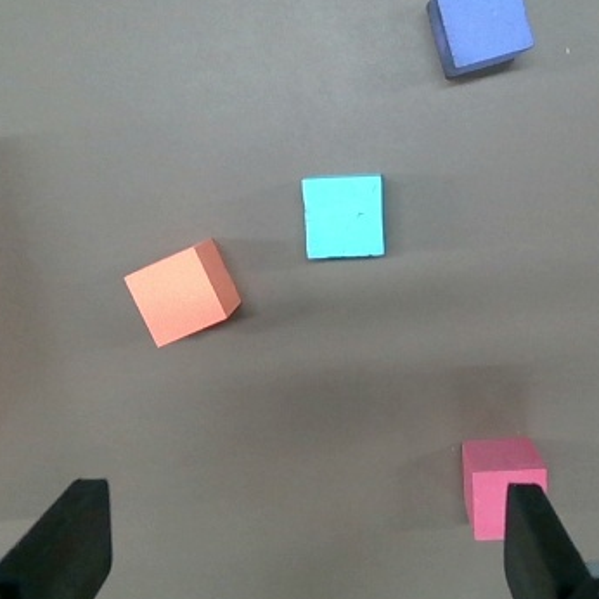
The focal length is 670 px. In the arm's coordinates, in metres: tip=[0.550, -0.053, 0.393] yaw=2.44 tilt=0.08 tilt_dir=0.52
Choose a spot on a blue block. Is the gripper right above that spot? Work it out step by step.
Blue block: at (476, 12)
Where the gripper would land: (351, 255)
Offset right in the picture ≈ 0.093 m
Offset up in the picture ≈ 0.172 m
Picture right, in the arm's axes = (cos(yaw), sin(yaw)) = (cos(2.44), sin(2.44)) = (-0.764, 0.645)
Picture up, in the arm's axes = (-sin(yaw), cos(yaw)) = (-0.645, -0.764)
Move = offset right * picture right + offset up * picture up = 0.093 * (-0.764, 0.645) + 0.172 * (-0.645, -0.764) = (-0.182, -0.071) m
Goal = tip + move = (0.550, -0.053) + (-0.182, -0.071) = (0.368, -0.124) m
Length of the move = sqrt((-0.182)^2 + (-0.071)^2) = 0.195 m
Lined up (within 0.02 m)? 0.195 >= 0.02, so no
